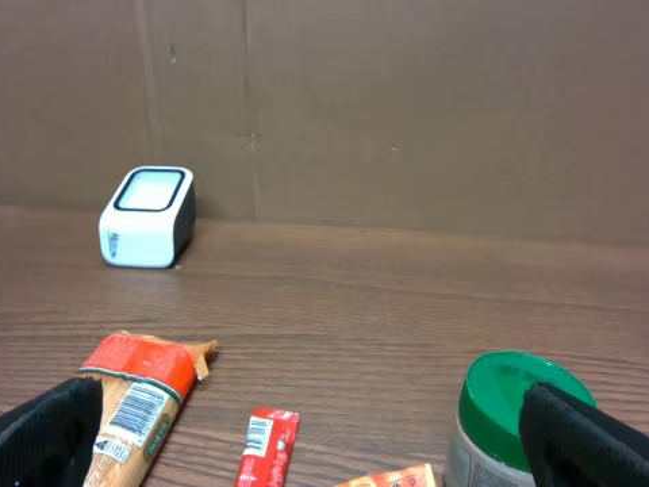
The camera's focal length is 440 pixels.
Q: Relative to where the hand is now, is the red packet left or right?
A: left
Q: Relative to my fingertips, how far to the side is the jar?
A: 8.9 cm right
Q: To line the tool tip up with the red packet, do you move up or down in the image?
A: down
